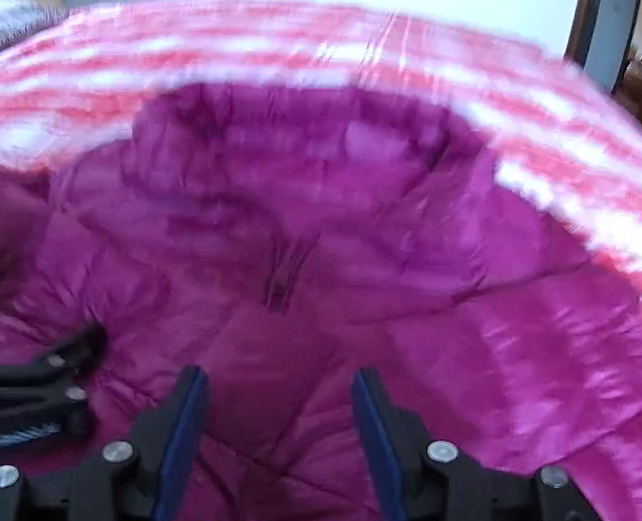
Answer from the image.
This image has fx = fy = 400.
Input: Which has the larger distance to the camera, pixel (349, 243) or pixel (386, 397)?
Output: Pixel (349, 243).
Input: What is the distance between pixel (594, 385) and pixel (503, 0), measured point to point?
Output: 207.3 cm.
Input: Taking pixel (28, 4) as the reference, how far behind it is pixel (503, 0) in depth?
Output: 68.5 cm.
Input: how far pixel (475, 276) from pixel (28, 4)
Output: 146.1 cm.
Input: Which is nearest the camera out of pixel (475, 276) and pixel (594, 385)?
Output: Pixel (594, 385).
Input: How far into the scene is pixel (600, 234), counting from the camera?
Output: 26.9 cm.
